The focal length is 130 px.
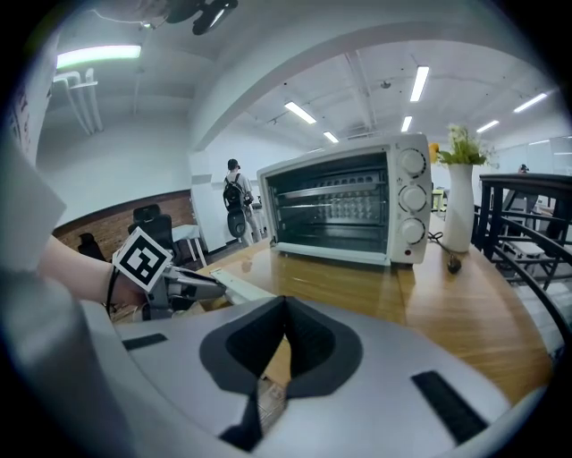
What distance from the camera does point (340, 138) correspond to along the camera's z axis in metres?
4.530

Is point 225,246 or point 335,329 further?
point 225,246

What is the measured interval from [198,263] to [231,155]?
2529mm

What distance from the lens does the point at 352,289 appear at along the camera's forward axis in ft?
0.728

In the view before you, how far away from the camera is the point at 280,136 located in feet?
12.848

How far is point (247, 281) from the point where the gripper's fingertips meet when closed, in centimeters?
23.1

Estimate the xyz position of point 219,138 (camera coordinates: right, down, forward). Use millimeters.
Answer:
(-1568, -2102, 2549)

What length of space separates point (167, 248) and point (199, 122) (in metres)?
2.123

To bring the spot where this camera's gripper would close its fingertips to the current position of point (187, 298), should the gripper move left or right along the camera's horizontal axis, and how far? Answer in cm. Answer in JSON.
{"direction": "left", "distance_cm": 15.8}

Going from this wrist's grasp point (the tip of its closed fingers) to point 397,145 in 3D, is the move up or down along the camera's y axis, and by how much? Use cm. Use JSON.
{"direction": "up", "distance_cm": 20.1}

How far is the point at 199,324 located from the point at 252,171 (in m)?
3.751

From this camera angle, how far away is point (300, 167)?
31.1cm

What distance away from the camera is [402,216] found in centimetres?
20.4

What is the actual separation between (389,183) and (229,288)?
13.96 inches

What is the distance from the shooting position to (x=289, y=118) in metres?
3.208

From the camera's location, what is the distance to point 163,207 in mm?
1976

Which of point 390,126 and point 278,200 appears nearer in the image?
point 278,200

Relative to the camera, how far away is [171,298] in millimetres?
166

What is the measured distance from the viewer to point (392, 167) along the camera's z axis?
0.639 ft

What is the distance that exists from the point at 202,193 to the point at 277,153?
8.637ft

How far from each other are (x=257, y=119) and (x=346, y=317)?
430.8cm

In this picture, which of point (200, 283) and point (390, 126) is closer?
point (200, 283)

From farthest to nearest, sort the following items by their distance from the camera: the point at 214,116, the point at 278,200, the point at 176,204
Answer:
the point at 176,204, the point at 214,116, the point at 278,200

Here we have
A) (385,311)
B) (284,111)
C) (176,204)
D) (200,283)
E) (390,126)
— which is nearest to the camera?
(385,311)

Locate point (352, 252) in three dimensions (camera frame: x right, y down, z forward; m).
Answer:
(0.154, 0.055, 0.301)

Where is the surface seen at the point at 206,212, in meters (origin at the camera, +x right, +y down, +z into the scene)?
(-1.703, -0.362, 2.545)

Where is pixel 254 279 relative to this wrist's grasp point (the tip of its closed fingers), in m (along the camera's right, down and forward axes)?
(-0.074, 0.067, 0.204)
